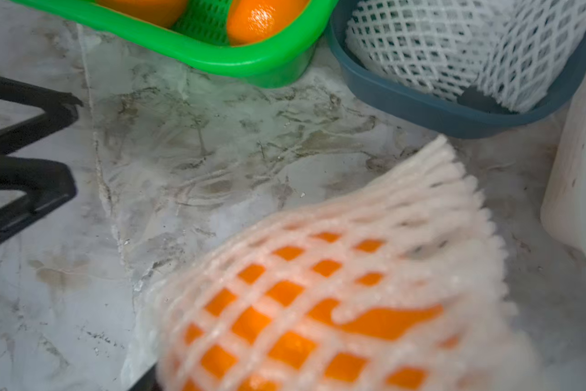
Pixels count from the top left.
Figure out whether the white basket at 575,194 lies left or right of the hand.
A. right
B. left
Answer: A.
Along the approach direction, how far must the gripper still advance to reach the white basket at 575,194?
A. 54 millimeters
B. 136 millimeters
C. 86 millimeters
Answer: A.
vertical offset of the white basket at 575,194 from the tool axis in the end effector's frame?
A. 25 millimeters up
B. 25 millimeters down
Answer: A.
